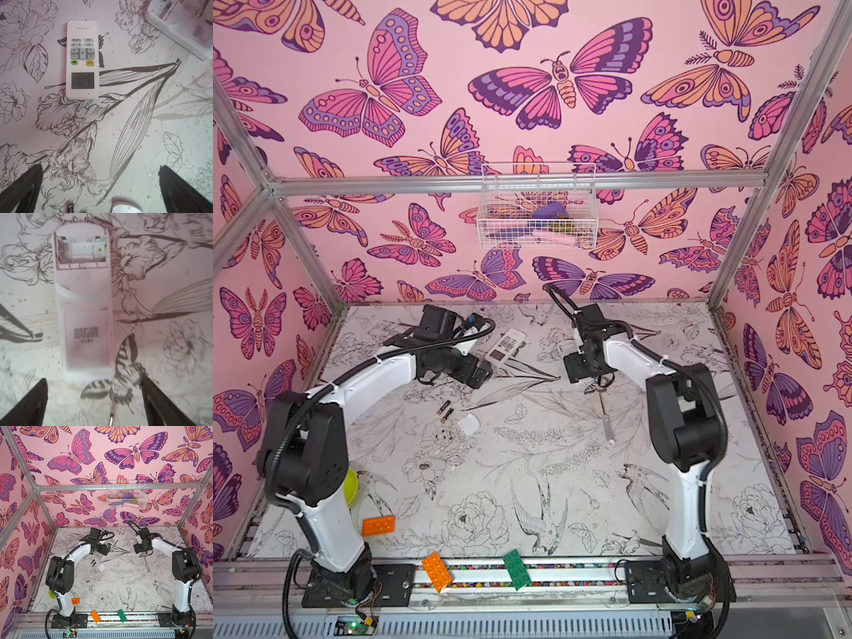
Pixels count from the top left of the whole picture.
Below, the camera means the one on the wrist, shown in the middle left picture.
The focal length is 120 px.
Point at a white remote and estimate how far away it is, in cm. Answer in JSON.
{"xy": [85, 305], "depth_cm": 11.8}
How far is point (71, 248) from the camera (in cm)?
12.5
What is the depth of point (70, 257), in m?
0.126
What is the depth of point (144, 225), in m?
0.131
